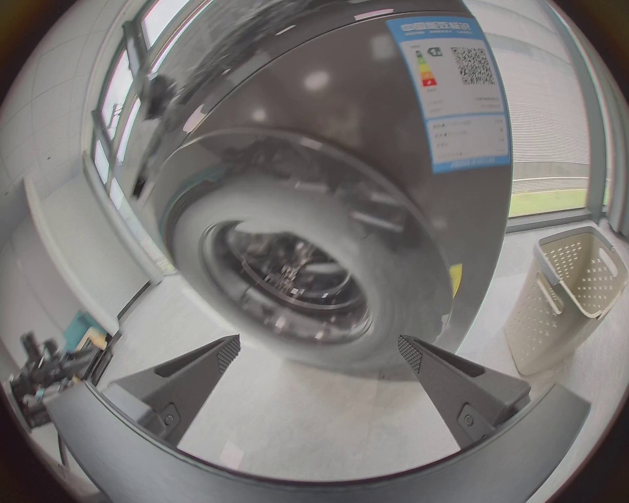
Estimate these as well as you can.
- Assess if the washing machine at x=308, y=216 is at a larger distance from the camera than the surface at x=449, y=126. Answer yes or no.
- yes
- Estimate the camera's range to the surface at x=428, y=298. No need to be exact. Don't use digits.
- one hundred seventy-four millimetres
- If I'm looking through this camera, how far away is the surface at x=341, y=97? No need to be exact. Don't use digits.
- eighty-nine millimetres
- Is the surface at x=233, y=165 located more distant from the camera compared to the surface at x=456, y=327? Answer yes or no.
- no
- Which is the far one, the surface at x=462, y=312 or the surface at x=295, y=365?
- the surface at x=295, y=365
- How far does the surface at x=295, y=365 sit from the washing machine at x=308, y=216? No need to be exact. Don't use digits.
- six hundred seventy-three millimetres
